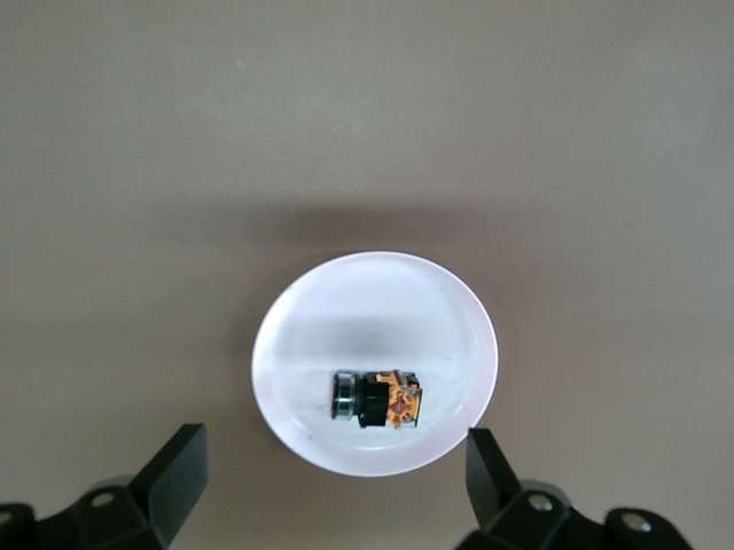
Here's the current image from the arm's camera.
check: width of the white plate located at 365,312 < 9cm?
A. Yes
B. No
B. No
